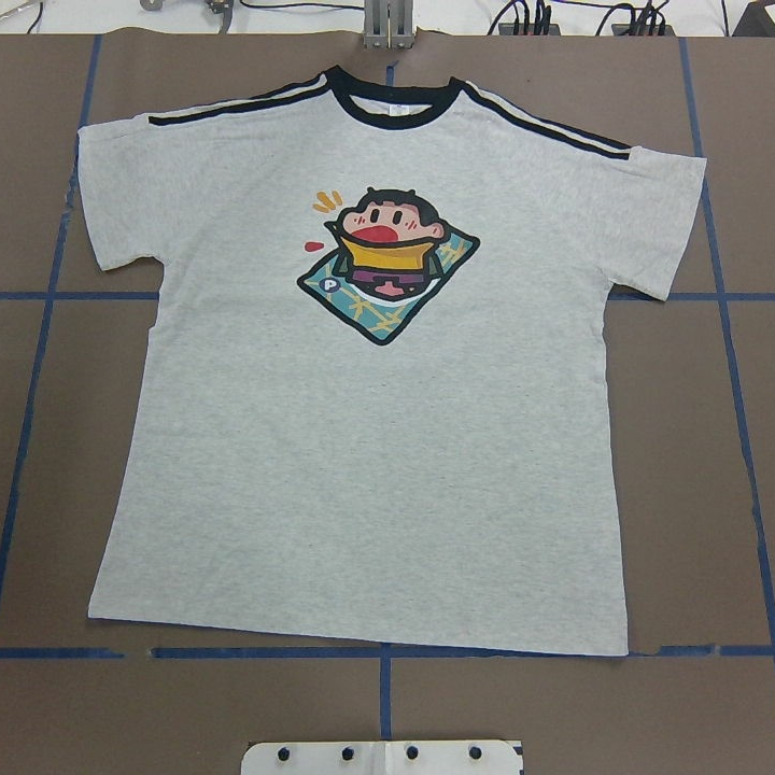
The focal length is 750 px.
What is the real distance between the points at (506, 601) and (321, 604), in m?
0.190
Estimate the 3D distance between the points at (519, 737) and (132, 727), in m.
0.376
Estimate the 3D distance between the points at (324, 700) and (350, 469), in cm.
23.3
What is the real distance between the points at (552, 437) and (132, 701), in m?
0.508
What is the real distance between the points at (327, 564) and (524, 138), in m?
0.592
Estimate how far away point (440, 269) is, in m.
0.911
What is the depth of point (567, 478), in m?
0.820
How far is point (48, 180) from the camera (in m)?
0.948
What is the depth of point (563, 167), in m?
0.966
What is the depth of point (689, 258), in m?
0.925
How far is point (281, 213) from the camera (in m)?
0.934
